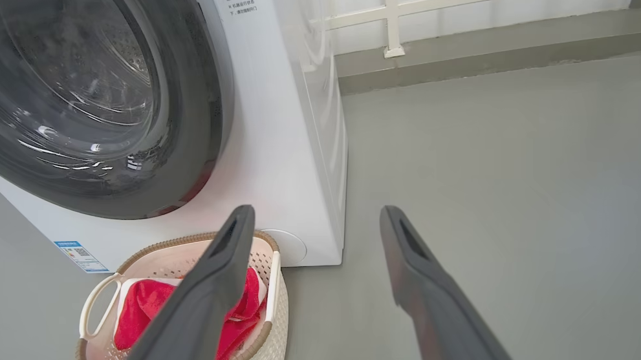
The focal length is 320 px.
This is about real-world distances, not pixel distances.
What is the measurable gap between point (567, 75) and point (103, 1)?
50.01 inches

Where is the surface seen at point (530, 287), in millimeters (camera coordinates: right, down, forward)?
(344, 178, 528)

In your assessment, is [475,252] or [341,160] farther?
[341,160]

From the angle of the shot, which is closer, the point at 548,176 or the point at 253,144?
the point at 253,144

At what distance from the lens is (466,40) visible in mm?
1279

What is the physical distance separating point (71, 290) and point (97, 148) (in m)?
0.450

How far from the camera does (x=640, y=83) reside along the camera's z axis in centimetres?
94.3

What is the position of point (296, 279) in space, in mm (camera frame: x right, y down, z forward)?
(-48, 198, 627)

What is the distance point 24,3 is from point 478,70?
4.075 feet

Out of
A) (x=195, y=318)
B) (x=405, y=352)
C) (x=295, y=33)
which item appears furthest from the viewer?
(x=405, y=352)

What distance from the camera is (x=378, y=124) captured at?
105.5cm

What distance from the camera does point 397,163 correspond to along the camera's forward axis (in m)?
0.868

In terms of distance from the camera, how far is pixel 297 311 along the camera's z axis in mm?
573

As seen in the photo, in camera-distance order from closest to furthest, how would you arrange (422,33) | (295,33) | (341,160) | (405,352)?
(295,33) < (405,352) < (341,160) < (422,33)

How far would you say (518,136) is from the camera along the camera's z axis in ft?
2.815

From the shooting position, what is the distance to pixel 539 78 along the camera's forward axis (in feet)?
3.570

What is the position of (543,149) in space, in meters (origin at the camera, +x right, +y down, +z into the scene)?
(0.544, -0.074, 0.801)

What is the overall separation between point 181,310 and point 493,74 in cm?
135.2

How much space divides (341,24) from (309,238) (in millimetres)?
995

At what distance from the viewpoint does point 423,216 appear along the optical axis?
0.699 metres

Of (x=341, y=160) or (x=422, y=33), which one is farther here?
(x=422, y=33)

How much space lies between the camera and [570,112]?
2.953 feet

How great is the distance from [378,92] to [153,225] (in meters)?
0.970
